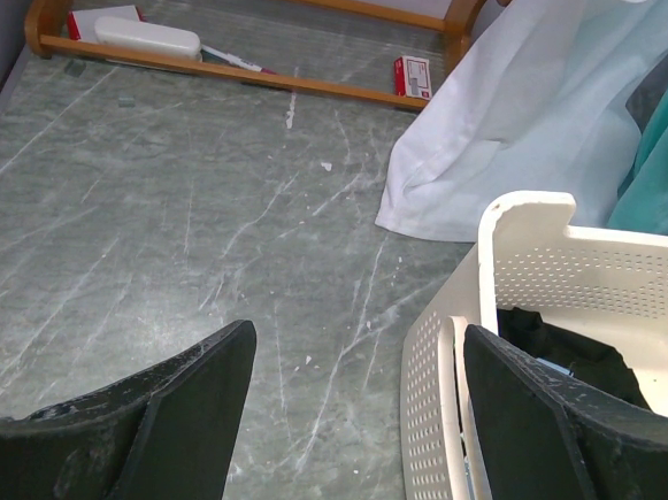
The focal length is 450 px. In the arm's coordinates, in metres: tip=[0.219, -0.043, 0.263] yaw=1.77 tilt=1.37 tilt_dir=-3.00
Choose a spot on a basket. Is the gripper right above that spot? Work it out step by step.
Basket: at (645, 294)
Spot straight below the gripper: (286, 440)
Gap right in the image ≈ 0.307 m
Gap up in the image ≈ 0.127 m
Image right, in the arm's axes = (cos(yaw), sin(yaw)) = (cos(1.77), sin(1.77)) = (-0.198, 0.980)
Image up, in the arm's axes = (-sin(yaw), cos(yaw)) = (-0.980, -0.198)
Move = gap right * image right + gap up * image up = 0.307 * (-0.198, 0.980) + 0.127 * (-0.980, -0.198) = (-0.185, 0.276) m
New position = tip + move = (0.219, -0.043) + (-0.185, 0.276) = (0.034, 0.233) m
Distance to move = sqrt((-0.185)^2 + 0.276^2) = 0.332 m
Lined up (within 0.02 m)? 0.332 >= 0.02, so no
